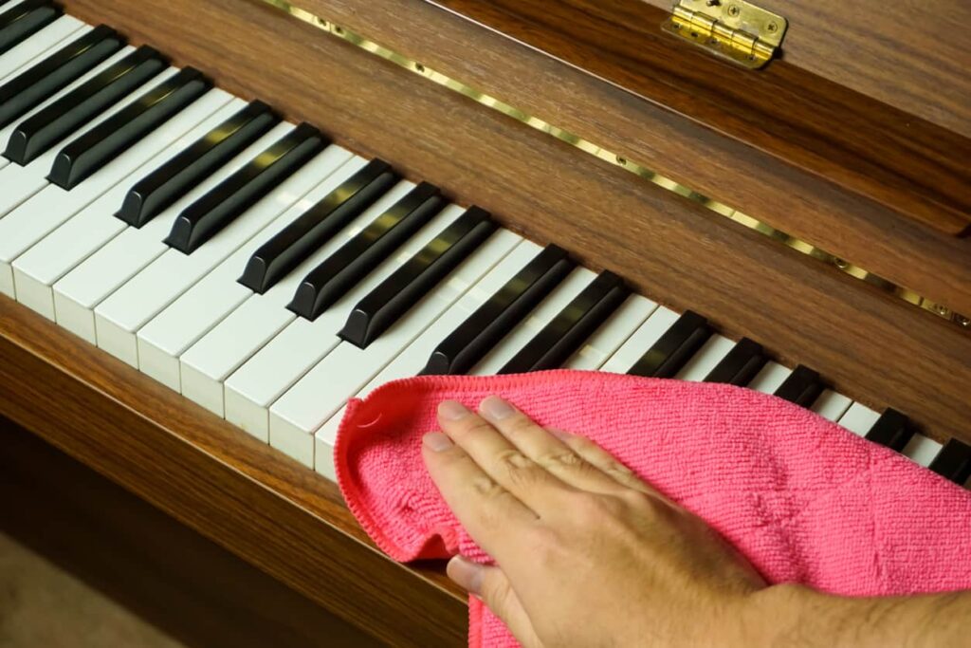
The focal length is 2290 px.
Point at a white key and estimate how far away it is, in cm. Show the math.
Position in the image: (197, 265)
Endpoints: (98, 338), (345, 150)
Size in the image = √((345 - 98)² + (338 - 150)²) = 310 px
Real size ≈ 13.1 cm
Distance from the camera = focal length × real size / size in the image = 2290 × 13.1 / 310 = 96.8 cm
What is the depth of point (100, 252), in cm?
97.5
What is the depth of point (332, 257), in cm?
97.5
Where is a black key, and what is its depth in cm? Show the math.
Position in the image: (125, 127)
Endpoints: (49, 179), (201, 75)
Size in the image = √((201 - 49)² + (179 - 75)²) = 184 px
Real size ≈ 8.4 cm
Distance from the camera = focal length × real size / size in the image = 2290 × 8.4 / 184 = 104.5 cm
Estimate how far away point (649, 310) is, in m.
0.978
